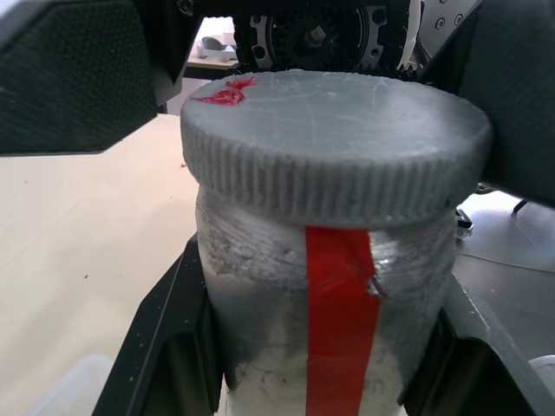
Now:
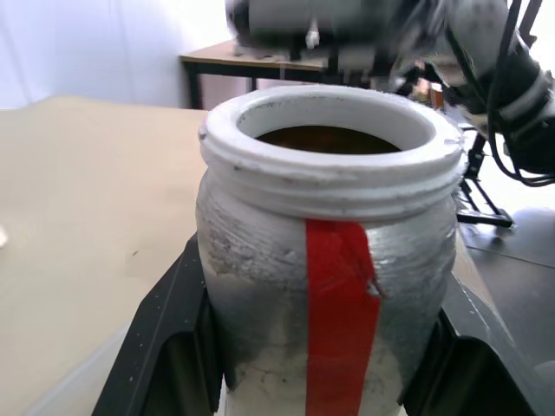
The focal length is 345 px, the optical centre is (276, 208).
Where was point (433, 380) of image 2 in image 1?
on the gripper
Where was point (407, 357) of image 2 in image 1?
on the gripper
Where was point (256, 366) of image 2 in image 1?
on the gripper
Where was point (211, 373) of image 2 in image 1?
on the gripper
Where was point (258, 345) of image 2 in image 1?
on the gripper
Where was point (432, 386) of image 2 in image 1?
on the gripper
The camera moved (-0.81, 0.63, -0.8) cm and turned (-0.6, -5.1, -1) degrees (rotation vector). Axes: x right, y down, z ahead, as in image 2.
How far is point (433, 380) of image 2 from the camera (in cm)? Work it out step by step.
In image 1: it moves with the camera, so can't triangulate
Depth by eye ~ 6.3 cm
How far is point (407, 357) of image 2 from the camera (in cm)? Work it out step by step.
In image 1: it moves with the camera, so can't triangulate
Depth by eye ~ 6.1 cm
